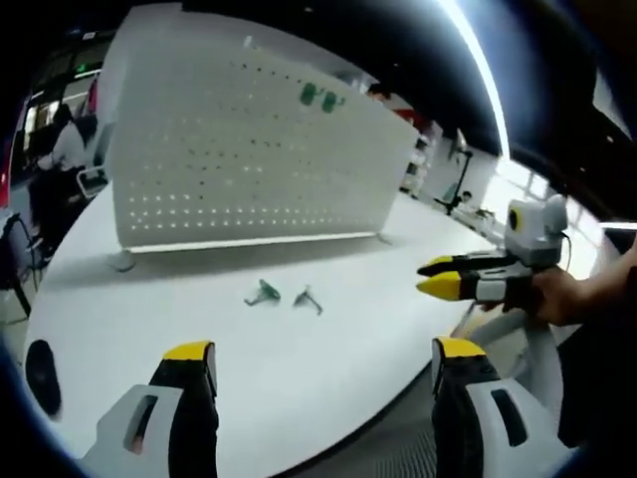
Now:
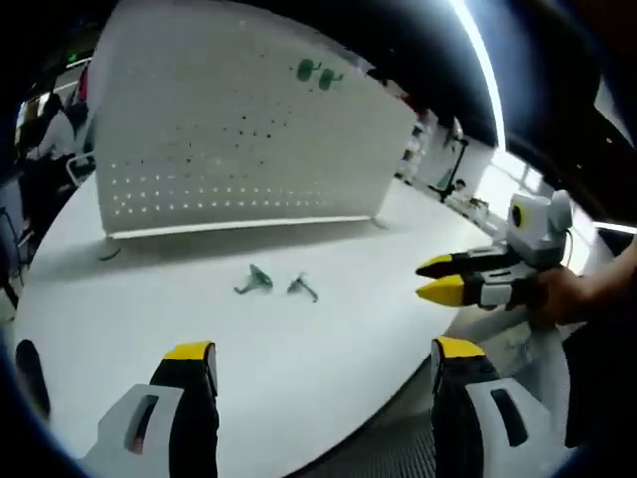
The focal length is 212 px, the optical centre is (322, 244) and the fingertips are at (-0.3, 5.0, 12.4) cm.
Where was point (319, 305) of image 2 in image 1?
[324, 317]
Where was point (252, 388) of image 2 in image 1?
[256, 392]
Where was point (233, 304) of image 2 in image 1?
[241, 315]
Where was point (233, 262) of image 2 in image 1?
[243, 276]
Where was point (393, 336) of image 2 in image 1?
[395, 344]
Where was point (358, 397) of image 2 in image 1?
[360, 400]
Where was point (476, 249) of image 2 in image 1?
[476, 252]
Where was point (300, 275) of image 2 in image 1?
[307, 289]
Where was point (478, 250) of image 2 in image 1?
[477, 253]
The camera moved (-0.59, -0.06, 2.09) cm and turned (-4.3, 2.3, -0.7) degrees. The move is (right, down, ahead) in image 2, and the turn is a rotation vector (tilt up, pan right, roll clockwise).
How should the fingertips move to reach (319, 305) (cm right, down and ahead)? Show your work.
Match in image 1: (324, 317)
Lens distortion: small
Without the rotation = (324, 317) rotated by (4.3, -2.3, 0.7) degrees = (315, 300)
Disparity in y = 300 - 305 = -5 px, too small to triangulate
Estimated depth: about 28.8 cm
Right of the camera: about -0.3 cm
Down from the camera: about 8.5 cm
Offset = (right, down, depth) - fingertips = (-0.3, 8.5, 28.8) - (-0.3, 5.0, 12.4) = (0.0, 3.5, 16.4) cm
Between the fingers? no
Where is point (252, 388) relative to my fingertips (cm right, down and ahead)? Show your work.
Match in image 1: (256, 392)
Lens distortion: too large to triangulate
Estimated depth: about 16.0 cm
Right of the camera: about -6.7 cm
Down from the camera: about 13.8 cm
Offset = (right, down, depth) - fingertips = (-6.7, 13.8, 16.0) - (-0.3, 5.0, 12.4) = (-6.4, 8.8, 3.6) cm
Between the fingers? no
